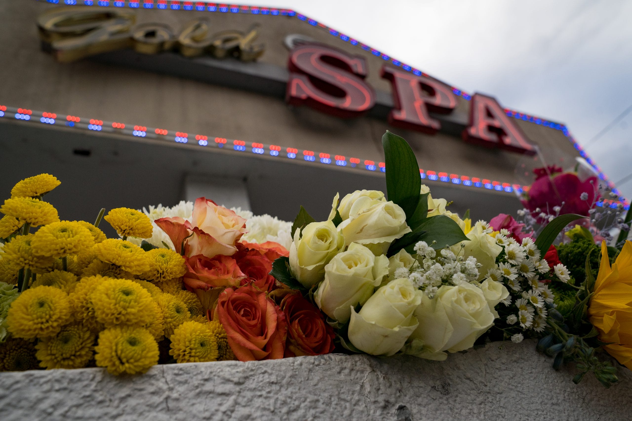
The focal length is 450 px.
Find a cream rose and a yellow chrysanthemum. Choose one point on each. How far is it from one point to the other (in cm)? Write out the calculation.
Cream rose: pixel (449, 322), depth: about 30.3 cm
Yellow chrysanthemum: pixel (126, 350), depth: about 26.6 cm
Difference across the image: about 20.3 cm
Depth difference = 30.3 - 26.6 = 3.7 cm
Distance = sqrt(difference across the image^2 + depth difference^2) = sqrt(20.3^2 + 3.7^2) = 20.6 cm
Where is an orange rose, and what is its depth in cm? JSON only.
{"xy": [251, 324], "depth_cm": 31.5}
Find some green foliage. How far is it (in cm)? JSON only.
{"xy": [401, 173], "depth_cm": 38.1}
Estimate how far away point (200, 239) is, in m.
0.365
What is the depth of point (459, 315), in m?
0.299
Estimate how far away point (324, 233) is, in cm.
33.5
